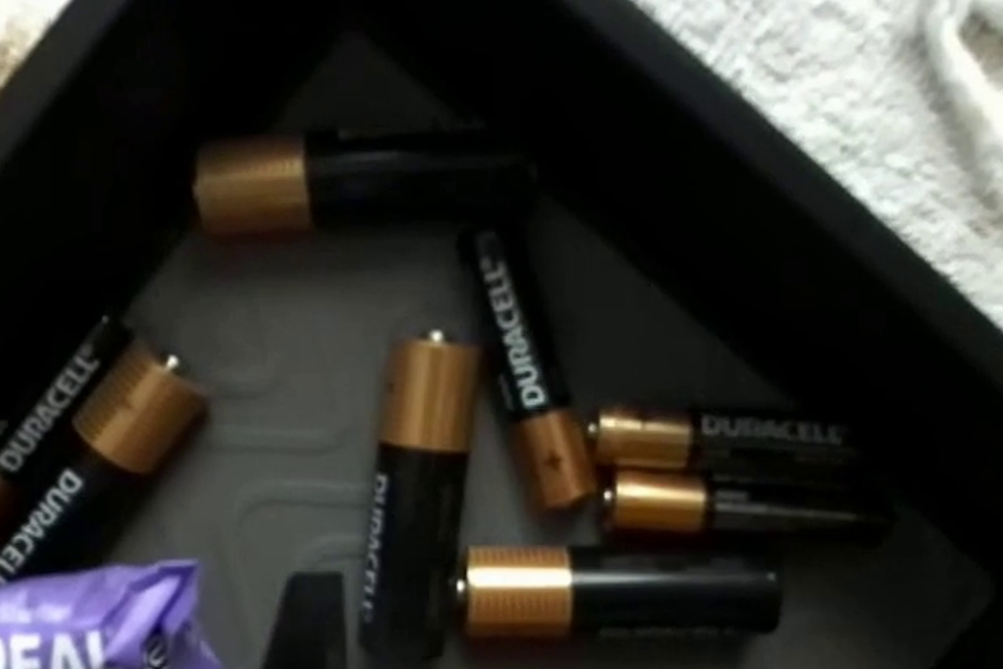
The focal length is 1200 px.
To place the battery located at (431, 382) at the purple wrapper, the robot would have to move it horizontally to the left in the image.
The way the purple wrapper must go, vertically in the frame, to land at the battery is up.
